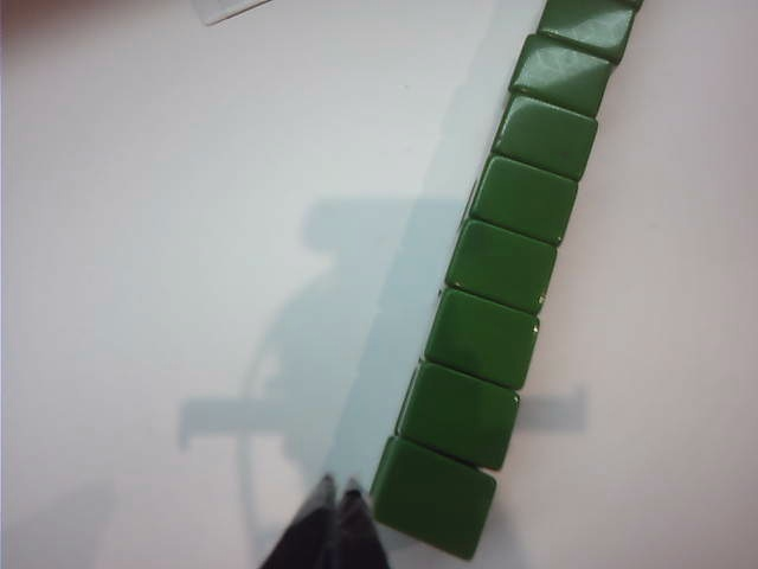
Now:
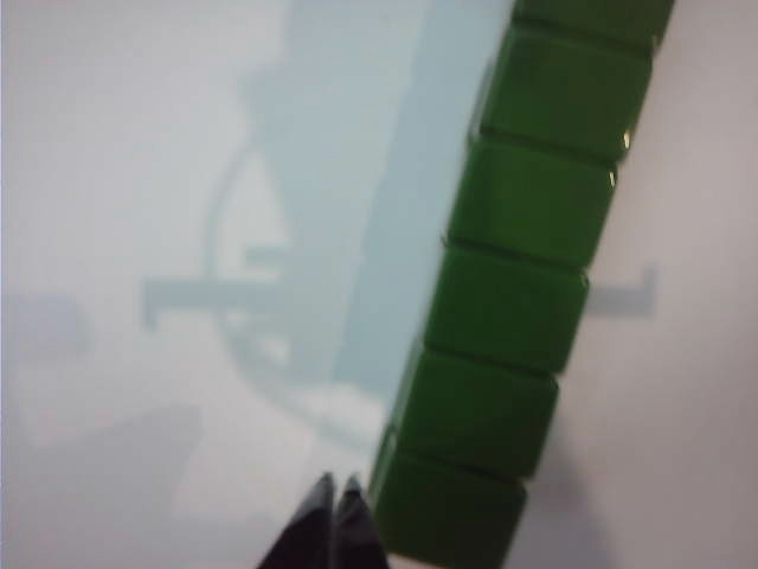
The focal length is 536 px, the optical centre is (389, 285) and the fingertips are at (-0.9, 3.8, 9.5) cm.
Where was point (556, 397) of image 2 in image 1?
[517, 409]
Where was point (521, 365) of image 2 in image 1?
[493, 380]
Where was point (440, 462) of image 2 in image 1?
[432, 450]
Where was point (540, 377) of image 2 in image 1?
[507, 388]
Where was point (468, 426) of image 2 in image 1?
[453, 423]
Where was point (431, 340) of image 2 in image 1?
[429, 354]
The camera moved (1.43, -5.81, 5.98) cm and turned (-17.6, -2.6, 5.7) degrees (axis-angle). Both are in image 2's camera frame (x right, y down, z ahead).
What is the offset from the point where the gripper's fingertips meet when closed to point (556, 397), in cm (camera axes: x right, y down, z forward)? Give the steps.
Match in image 1: (517, 409)
Lens distortion: small
With the camera's turn undone = (517, 409) rotated by (17.6, 2.6, -5.7) degrees = (544, 228)
Parallax in y = 228 - 397 = -169 px
Pixels from centre = 228 - 285 = -57 px
Depth = (focal length · move down - pixels from centre · move ahead) / parallax = (536 · (-5.81) - (-57) · 5.98) / (-169) = (-3114.16 - (-340.86)) / (-169) = -2773.3 / (-169) = 16.4 cm
Right of the camera = (x - centre x) · depth / focal length = (556 - 389) · 16.4 / 536 = 5.1 cm
Down from the camera = (y - centre y) · depth / focal length = (397 - 285) · 16.4 / 536 = 3.4 cm
From the fingertips = (right, down, depth) - fingertips = (5.1, 3.4, 16.4) - (-0.9, 3.8, 9.5) = (6.0, -0.4, 6.9) cm
Between the fingers? no
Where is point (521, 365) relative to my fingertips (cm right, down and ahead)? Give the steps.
Match in image 1: (493, 380)
Lens distortion: small
With the camera's turn undone = (493, 380) rotated by (17.6, 2.6, -5.7) degrees = (519, 202)
Parallax in y = 202 - 365 = -163 px
Pixels from centre = 202 - 285 = -83 px
Depth = (focal length · move down - pixels from centre · move ahead) / parallax = (536 · (-5.81) - (-83) · 5.98) / (-163) = (-3114.16 - (-496.34)) / (-163) = -2617.82 / (-163) = 16.1 cm
Right of the camera = (x - centre x) · depth / focal length = (521 - 389) · 16.1 / 536 = 4.0 cm
Down from the camera = (y - centre y) · depth / focal length = (365 - 285) · 16.1 / 536 = 2.4 cm
From the fingertips = (right, down, depth) - fingertips = (4.0, 2.4, 16.1) - (-0.9, 3.8, 9.5) = (4.9, -1.4, 6.6) cm
Between the fingers? no
